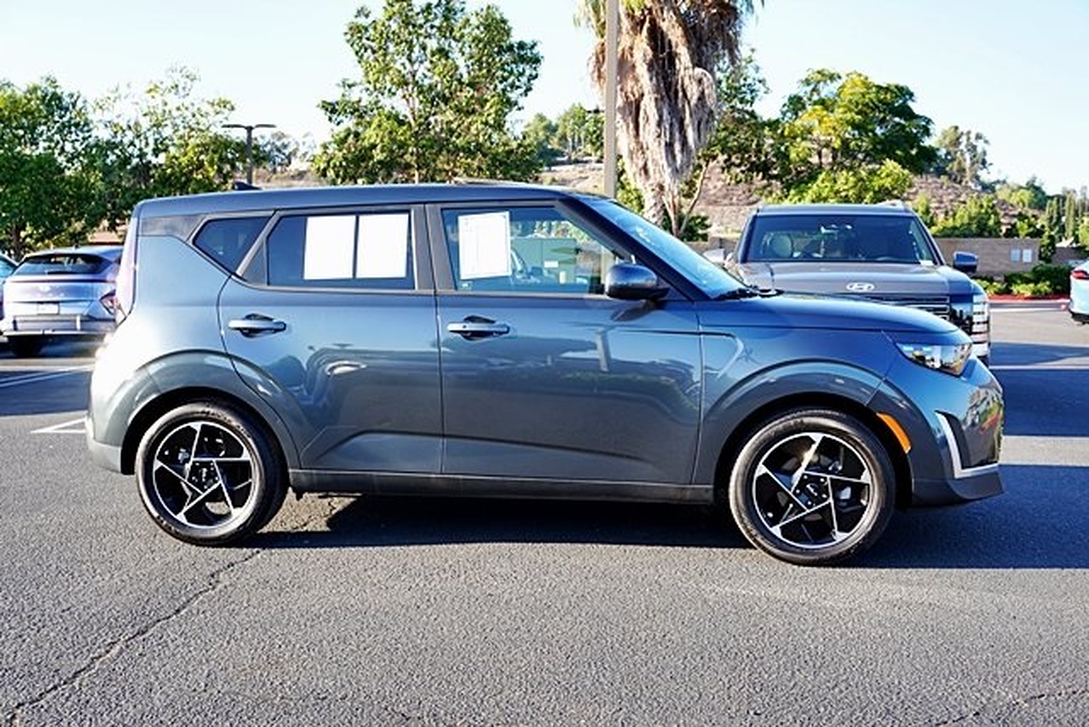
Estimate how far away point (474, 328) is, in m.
4.542
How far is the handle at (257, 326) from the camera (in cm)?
467.5
